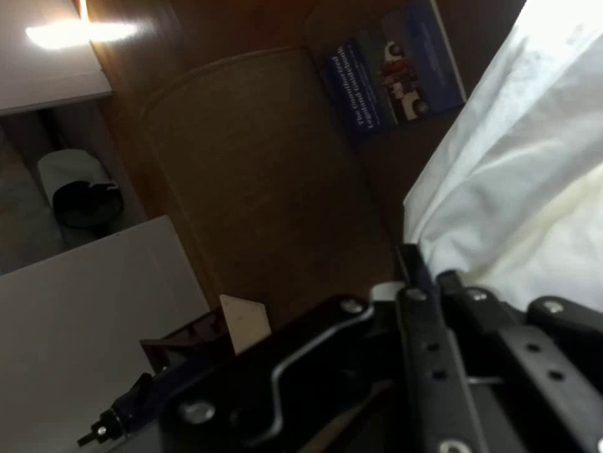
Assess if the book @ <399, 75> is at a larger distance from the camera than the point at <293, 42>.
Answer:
no
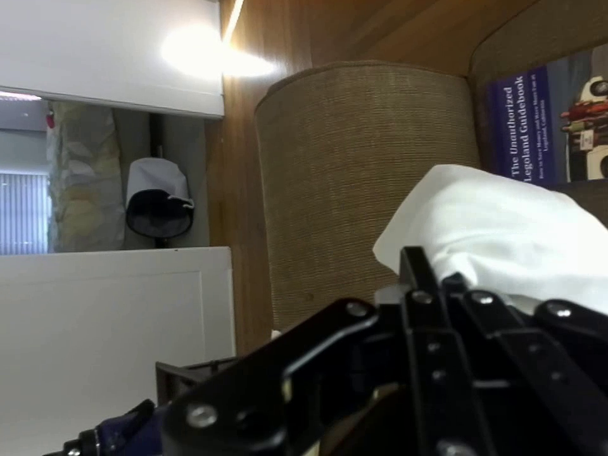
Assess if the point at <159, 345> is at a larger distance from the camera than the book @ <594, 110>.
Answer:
yes
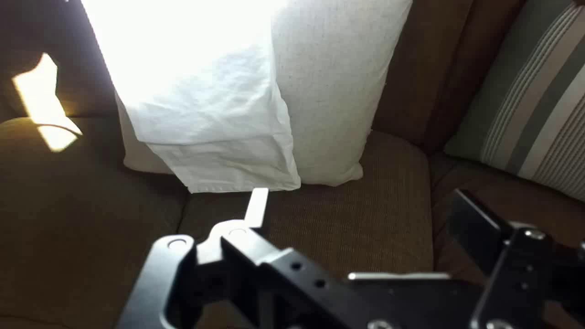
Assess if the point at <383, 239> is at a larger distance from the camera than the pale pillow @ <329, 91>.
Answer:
yes
